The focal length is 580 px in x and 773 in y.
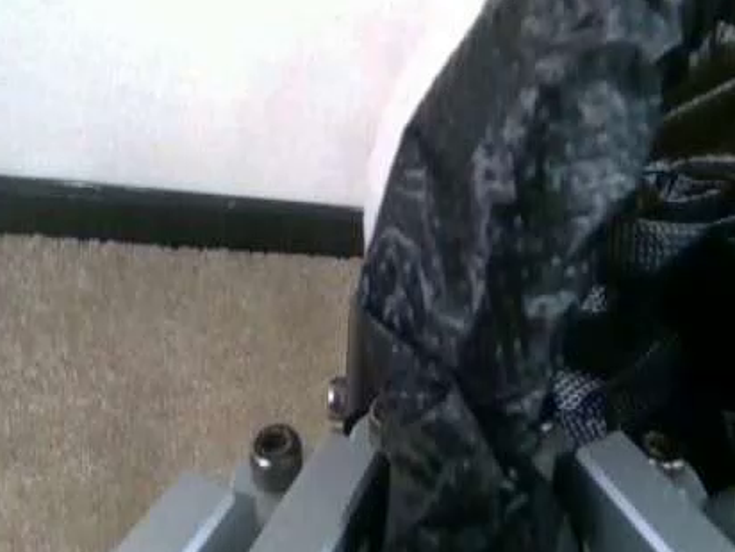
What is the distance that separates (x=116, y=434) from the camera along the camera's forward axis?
17.34 inches

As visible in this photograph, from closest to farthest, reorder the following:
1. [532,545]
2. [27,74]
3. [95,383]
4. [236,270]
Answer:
1. [532,545]
2. [27,74]
3. [95,383]
4. [236,270]

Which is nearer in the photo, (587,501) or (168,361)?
(587,501)

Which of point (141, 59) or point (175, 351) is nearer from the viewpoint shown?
point (141, 59)

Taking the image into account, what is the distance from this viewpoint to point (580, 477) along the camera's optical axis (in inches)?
3.39

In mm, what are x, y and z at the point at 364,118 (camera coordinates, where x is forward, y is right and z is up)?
(457, -1, 94)

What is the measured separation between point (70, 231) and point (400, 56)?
293 millimetres

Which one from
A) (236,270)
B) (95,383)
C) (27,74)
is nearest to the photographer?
(27,74)

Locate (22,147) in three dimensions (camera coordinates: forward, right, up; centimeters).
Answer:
(41.8, -25.0, 7.0)

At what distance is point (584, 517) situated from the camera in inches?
3.36

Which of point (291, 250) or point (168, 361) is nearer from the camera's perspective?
point (168, 361)

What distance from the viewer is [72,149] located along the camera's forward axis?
1.408ft

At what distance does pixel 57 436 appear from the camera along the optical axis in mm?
425

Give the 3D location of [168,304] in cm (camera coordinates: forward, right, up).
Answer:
(49.6, -17.0, -1.8)

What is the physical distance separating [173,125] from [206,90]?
37 millimetres

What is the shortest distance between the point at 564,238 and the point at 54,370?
45.5 centimetres

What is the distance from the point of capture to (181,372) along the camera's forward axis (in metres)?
0.478

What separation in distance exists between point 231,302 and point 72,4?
0.748 ft

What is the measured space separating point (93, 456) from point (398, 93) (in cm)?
30.7

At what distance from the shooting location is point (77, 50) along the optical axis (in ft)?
1.218

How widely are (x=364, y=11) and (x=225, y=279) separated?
23.2 centimetres

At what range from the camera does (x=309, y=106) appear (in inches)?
17.36

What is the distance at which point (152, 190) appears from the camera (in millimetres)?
476
